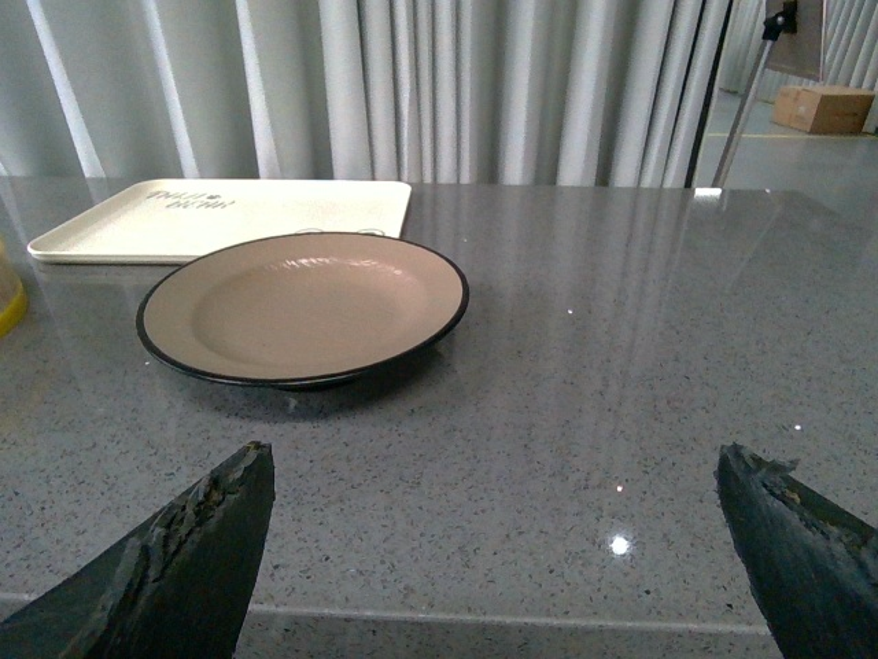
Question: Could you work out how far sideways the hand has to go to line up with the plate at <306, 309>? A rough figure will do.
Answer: left 0.11 metres

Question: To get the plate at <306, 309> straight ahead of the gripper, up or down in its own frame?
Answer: down

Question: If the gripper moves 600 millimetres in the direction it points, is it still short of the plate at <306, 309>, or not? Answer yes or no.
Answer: no

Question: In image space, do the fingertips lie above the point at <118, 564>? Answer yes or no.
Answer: yes

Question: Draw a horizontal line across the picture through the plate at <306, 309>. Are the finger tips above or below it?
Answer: below

